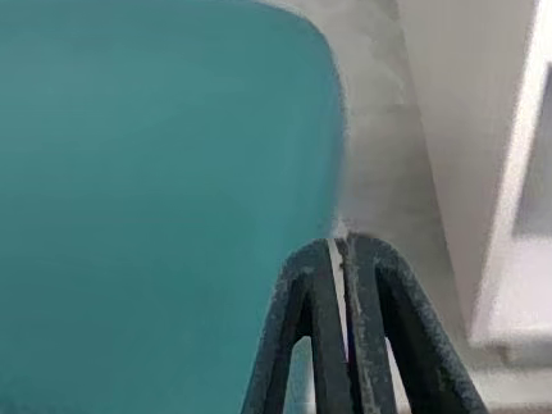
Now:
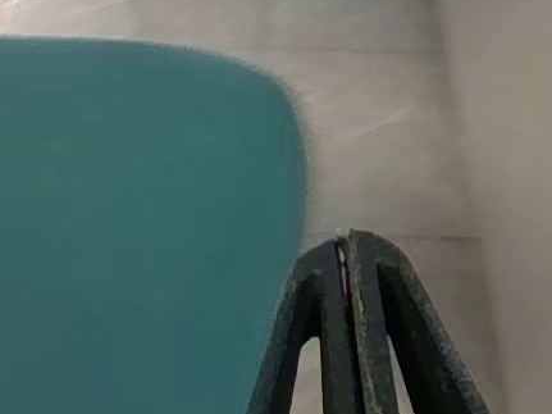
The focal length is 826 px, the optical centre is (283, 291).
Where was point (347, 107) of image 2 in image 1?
[293, 1]
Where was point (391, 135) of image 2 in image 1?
[334, 23]
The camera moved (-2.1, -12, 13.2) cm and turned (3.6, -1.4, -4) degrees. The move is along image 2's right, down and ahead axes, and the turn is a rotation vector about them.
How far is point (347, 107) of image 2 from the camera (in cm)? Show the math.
In image 1: (293, 1)
Lens distortion: small
Corrected for the turn = (293, 1) rotated by (-3.6, 1.4, 4) degrees = (331, 60)
Shift in y = 60 − 107 = -47 px
Pixels from centre = 60 − 291 = -231 px
Depth = (focal length × move down − pixels from centre × move ahead) ÷ shift = (826 × (-12) − (-231) × 13.2) ÷ (-47) = (-9912 − (-3049.2)) ÷ (-47) = -6862.8 ÷ (-47) = 146.0 cm
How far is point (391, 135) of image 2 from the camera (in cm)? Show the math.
In image 1: (334, 23)
Lens distortion: small
Corrected for the turn = (334, 23) rotated by (-3.6, 1.4, 4) degrees = (370, 84)
Shift in y = 84 − 135 = -51 px
Pixels from centre = 84 − 291 = -207 px
Depth = (focal length × move down − pixels from centre × move ahead) ÷ shift = (826 × (-12) − (-207) × 13.2) ÷ (-51) = (-9912 − (-2732.4)) ÷ (-51) = -7179.6 ÷ (-51) = 140.8 cm
